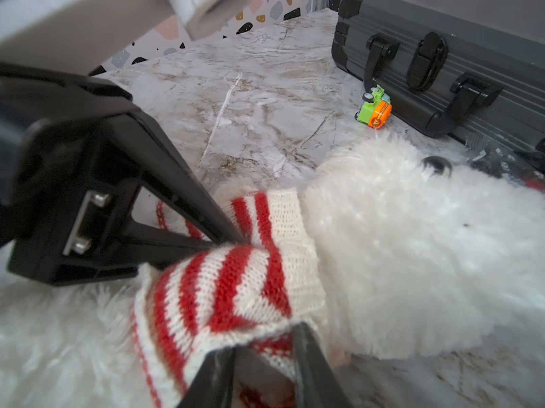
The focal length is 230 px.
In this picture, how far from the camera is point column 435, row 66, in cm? 25.9
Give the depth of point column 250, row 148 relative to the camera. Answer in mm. 277
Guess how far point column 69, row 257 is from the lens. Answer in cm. 8.3
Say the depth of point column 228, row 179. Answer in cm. 24.7
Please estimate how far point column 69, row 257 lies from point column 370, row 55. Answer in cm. 36.7
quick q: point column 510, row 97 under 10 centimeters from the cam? No
